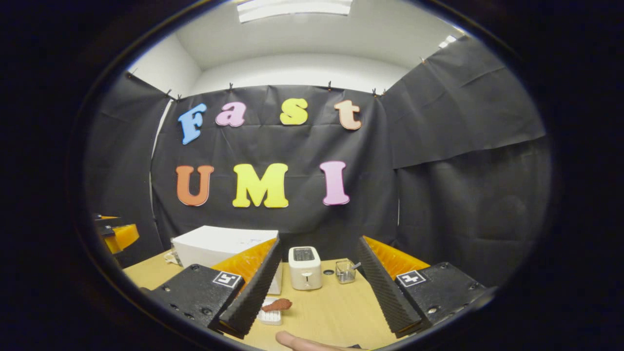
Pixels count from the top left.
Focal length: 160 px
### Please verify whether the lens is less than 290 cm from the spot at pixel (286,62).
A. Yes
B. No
A. Yes

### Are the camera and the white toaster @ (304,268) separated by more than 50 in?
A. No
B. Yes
A. No

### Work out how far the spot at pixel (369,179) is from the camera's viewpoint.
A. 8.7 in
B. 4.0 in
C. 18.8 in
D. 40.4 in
D. 40.4 in

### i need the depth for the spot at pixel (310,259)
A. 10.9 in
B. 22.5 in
B. 22.5 in

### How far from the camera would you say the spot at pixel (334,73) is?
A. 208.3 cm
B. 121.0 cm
B. 121.0 cm

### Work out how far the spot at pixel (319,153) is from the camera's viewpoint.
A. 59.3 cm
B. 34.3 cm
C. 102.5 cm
C. 102.5 cm

